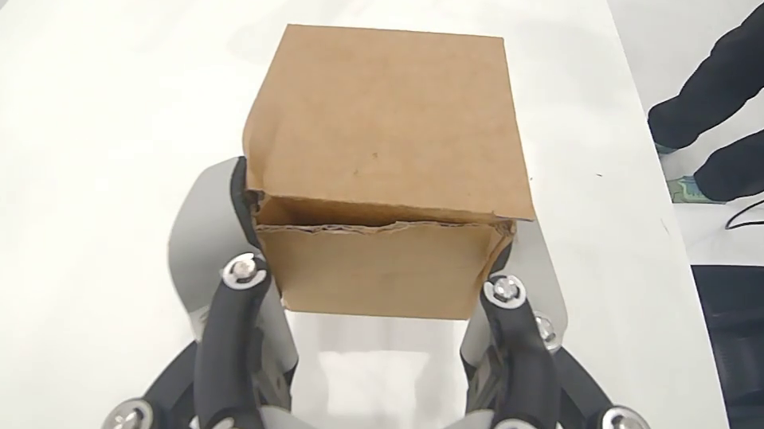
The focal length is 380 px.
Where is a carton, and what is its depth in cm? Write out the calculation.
Pixel: (389, 114)
Endpoints: (246, 165), (528, 181)
Apparent size = √((528 − 246)² + (181 − 165)²) = 282 px
True size ≈ 7.9 cm
Depth = focal length × true size / apparent size = 380 × 7.9 / 282 = 10.6 cm
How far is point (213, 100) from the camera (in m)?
0.299
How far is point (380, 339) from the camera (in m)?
0.221
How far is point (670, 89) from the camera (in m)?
1.326
